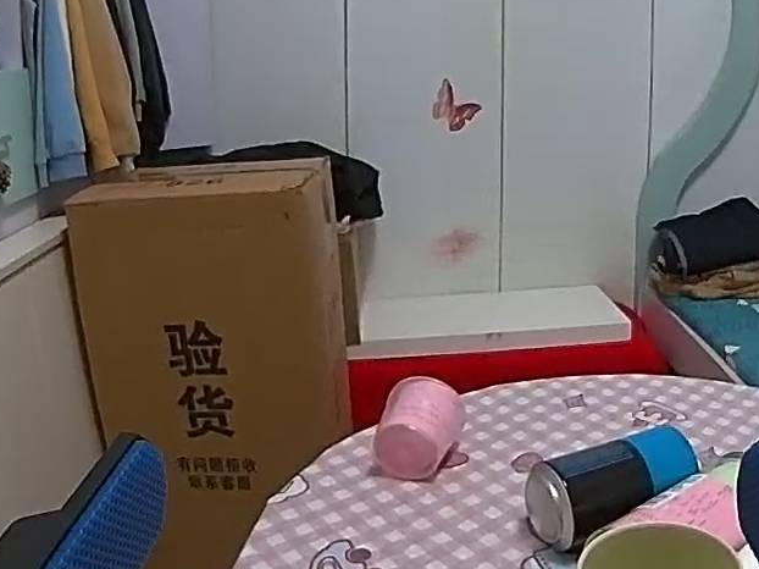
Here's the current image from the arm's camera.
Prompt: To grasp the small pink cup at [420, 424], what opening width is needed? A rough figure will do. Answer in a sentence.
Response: Measured across, the small pink cup at [420, 424] comes to 6 cm.

